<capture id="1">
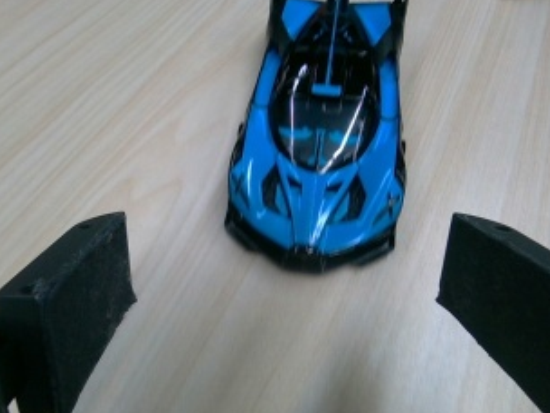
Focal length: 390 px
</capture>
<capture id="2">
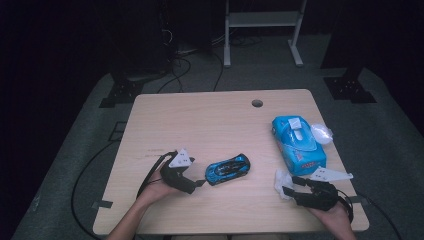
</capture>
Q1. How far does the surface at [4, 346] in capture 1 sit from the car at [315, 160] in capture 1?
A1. ~4.6 inches

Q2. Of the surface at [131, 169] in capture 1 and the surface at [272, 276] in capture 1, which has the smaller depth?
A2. That's the surface at [272, 276] in capture 1.

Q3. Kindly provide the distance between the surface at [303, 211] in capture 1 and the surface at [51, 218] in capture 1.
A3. It comes to 4.3 inches.

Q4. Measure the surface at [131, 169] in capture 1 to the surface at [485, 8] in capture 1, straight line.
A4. ~8.9 inches

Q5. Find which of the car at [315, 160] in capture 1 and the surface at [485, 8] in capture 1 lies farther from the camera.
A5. The surface at [485, 8] in capture 1 is deeper.

